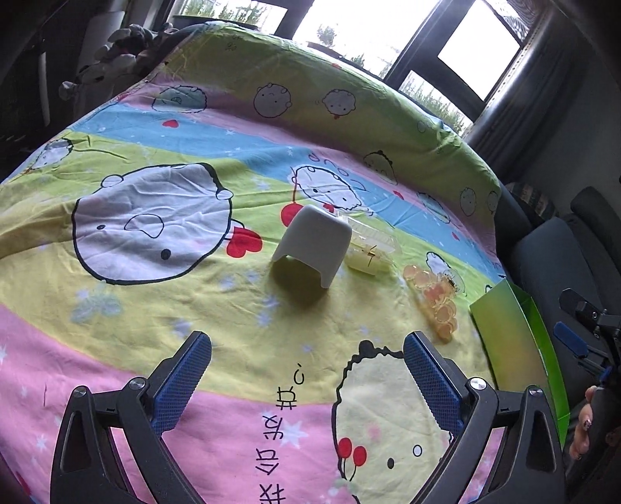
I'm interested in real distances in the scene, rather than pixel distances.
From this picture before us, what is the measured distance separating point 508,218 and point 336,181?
0.74 m

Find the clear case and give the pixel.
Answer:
(369, 247)

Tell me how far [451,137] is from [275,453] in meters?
0.76

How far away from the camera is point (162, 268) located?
15.0 cm

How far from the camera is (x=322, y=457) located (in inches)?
4.13

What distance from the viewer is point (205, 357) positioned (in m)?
0.10

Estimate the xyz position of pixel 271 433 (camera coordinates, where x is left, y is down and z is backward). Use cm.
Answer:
(2.1, 9.6, -11.1)

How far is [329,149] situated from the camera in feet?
1.37

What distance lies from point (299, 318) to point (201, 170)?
179mm

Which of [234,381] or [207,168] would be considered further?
[207,168]

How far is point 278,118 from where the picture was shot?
1.342 ft

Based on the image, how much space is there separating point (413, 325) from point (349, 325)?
0.08m

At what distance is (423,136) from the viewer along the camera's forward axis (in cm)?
49.5

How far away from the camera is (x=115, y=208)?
151mm

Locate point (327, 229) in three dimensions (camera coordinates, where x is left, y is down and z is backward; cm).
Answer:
(-1.5, -2.7, -17.9)

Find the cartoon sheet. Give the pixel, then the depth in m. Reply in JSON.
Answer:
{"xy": [155, 310], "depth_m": 0.130}

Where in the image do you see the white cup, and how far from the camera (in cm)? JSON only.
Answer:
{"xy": [312, 244], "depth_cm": 18.2}

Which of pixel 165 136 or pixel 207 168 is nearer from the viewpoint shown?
pixel 207 168

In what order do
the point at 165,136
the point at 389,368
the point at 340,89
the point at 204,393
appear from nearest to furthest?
1. the point at 204,393
2. the point at 389,368
3. the point at 165,136
4. the point at 340,89

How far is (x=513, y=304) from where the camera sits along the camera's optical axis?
0.735ft
